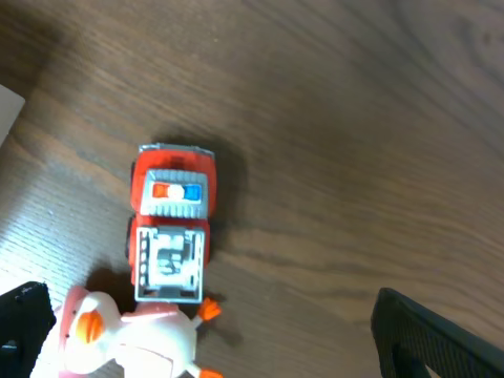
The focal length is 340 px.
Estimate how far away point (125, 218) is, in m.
0.270
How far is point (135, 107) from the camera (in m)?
0.270
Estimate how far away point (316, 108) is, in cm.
28.8
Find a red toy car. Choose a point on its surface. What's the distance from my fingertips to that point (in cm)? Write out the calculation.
Where the fingertips would meet: at (206, 312), depth ~ 9.5 cm
Red toy car: at (173, 174), depth ~ 20.9 cm
Forward = object depth - fingertip depth = 20.9 - 9.5 = 11.4 cm
Right of the fingertips ~ -2.0 cm
Down from the fingertips ~ -4.3 cm
Total distance = sqrt(forward**2 + right**2 + down**2) = sqrt(11.4**2 + (-2.0)**2 + (-4.3)**2) = 12.3 cm
